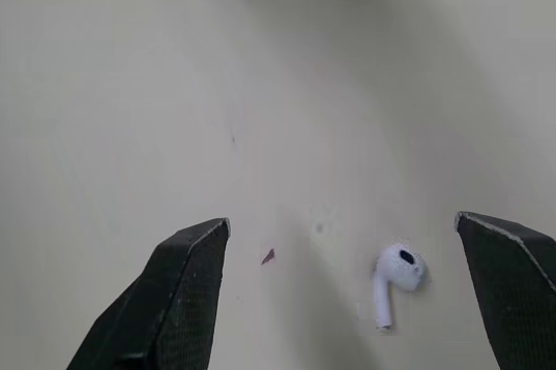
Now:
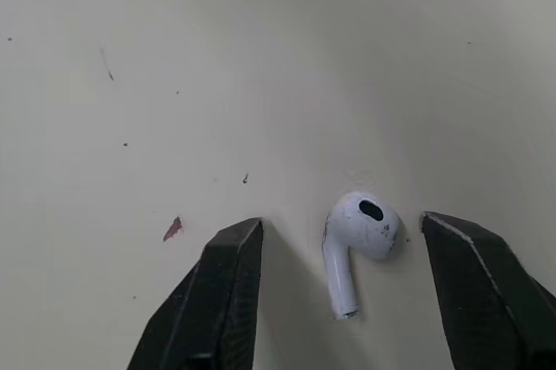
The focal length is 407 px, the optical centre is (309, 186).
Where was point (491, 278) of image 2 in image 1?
on the gripper
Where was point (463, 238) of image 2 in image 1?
on the gripper
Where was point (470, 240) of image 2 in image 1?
on the gripper
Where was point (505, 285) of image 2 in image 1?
on the gripper
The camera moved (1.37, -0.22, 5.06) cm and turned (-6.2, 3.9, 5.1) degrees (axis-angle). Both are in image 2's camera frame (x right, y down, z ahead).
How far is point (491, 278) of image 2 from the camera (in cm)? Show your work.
Match in image 1: it moves with the camera, so can't triangulate
Estimated depth ≈ 6.8 cm
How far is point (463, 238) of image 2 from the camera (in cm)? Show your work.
Match in image 1: it moves with the camera, so can't triangulate
Estimated depth ≈ 8.0 cm
